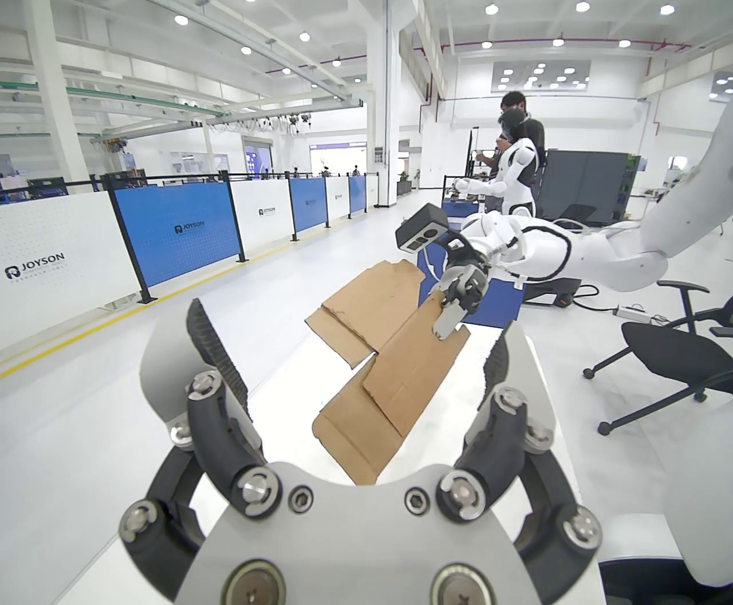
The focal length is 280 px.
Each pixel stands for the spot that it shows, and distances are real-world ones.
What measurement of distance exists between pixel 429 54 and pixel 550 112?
294.0cm

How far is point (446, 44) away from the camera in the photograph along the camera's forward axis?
248.26 inches

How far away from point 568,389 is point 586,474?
1.774 feet

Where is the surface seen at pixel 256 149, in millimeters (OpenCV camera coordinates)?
(-2344, -3743, 6262)

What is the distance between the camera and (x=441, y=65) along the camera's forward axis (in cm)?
636.2

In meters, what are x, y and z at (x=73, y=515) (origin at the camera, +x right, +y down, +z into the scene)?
(-1.094, 0.791, 0.928)

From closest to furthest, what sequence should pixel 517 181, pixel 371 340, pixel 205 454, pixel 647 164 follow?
pixel 205 454, pixel 371 340, pixel 517 181, pixel 647 164

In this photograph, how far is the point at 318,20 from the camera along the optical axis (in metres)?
5.347

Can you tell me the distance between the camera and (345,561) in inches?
1.89

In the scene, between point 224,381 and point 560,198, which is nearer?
point 224,381

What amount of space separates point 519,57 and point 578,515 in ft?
28.319

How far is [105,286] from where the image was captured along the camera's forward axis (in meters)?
2.237

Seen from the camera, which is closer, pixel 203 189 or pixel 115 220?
pixel 115 220

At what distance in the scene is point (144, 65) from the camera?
187.28 inches

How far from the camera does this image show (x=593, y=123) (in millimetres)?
5402

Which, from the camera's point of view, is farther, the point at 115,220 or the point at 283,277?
the point at 283,277

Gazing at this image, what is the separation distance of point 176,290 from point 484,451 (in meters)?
3.298

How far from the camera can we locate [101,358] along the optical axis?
69.65 inches

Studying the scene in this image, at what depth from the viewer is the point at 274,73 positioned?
21.232 ft

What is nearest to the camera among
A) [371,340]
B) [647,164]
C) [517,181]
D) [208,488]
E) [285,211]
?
[371,340]

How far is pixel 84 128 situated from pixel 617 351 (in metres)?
7.905

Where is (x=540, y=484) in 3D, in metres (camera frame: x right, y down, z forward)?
(0.050, 0.047, 0.071)

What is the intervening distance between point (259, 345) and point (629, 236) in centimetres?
197.2
